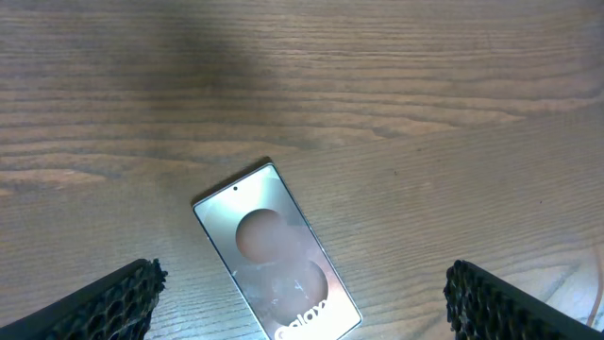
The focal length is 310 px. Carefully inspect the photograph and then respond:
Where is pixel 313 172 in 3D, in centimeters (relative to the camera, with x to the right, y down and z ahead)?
(0.8, 0.2, 28.4)

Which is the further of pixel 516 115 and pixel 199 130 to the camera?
pixel 516 115

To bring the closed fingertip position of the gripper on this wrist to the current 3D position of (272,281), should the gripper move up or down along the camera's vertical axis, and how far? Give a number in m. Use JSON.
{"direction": "down", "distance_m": 0.060}

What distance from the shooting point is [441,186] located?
32.1 cm

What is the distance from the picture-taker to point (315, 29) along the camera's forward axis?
1.002 feet

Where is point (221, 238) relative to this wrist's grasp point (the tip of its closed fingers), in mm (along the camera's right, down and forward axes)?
(-66, 21, 151)

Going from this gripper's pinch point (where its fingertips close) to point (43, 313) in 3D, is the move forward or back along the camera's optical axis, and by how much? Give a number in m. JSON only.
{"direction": "back", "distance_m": 0.033}

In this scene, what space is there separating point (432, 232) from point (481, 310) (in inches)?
9.59

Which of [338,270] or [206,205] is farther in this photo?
[338,270]

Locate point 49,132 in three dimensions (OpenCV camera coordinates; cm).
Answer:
(-19.4, -2.9, 23.0)

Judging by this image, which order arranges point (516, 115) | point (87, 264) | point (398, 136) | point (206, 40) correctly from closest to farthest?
point (87, 264) < point (206, 40) < point (398, 136) < point (516, 115)

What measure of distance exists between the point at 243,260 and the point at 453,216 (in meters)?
0.22

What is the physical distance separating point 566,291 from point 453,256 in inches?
6.28

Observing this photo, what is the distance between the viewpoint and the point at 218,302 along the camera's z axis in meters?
0.25

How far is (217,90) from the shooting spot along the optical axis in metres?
0.27

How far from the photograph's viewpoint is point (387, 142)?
310 millimetres

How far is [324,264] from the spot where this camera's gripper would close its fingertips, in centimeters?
18.5

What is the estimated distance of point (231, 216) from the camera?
251 mm

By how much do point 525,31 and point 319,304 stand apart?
0.42 m

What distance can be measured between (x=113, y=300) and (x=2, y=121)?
0.777ft

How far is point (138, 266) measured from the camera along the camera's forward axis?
0.293 feet

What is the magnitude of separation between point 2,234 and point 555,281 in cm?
52.1

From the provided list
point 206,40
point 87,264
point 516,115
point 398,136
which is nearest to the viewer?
point 87,264

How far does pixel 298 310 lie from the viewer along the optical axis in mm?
262

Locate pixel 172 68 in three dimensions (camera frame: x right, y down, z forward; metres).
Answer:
(-0.114, -0.087, 0.262)

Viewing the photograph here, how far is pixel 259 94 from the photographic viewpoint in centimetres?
28.0

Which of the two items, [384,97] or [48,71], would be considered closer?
[48,71]
